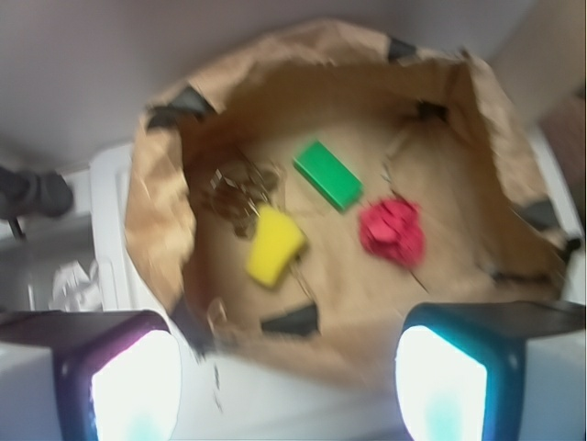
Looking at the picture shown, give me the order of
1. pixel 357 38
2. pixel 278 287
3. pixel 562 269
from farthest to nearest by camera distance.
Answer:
pixel 278 287 → pixel 357 38 → pixel 562 269

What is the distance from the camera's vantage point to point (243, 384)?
248 mm

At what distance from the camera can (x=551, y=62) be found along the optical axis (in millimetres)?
214

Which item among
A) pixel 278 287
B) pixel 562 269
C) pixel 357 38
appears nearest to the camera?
pixel 562 269

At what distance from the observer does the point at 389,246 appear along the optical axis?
241 millimetres

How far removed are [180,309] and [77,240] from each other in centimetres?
20.9

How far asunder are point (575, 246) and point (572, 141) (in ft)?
1.01

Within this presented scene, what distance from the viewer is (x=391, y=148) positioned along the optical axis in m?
0.26

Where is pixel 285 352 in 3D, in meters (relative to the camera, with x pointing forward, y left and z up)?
(0.132, -0.003, -0.056)

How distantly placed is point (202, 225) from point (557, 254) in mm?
250

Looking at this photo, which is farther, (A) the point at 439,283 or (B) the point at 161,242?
(A) the point at 439,283

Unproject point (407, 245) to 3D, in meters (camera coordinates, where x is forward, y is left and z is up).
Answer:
(0.234, -0.101, -0.016)

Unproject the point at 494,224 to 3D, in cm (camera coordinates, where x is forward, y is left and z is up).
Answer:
(24.0, -17.8, 0.0)

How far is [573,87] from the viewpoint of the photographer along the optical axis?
204mm

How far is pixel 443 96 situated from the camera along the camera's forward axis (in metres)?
0.22

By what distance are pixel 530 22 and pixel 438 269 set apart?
0.725ft

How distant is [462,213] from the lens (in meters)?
0.27

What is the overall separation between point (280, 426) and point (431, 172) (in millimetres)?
257

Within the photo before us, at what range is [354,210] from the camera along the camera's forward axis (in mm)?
274

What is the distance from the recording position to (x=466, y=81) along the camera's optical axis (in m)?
0.18

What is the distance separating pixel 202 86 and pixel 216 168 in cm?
10.5

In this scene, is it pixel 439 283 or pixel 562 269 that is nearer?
pixel 562 269

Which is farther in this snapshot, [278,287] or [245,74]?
[278,287]
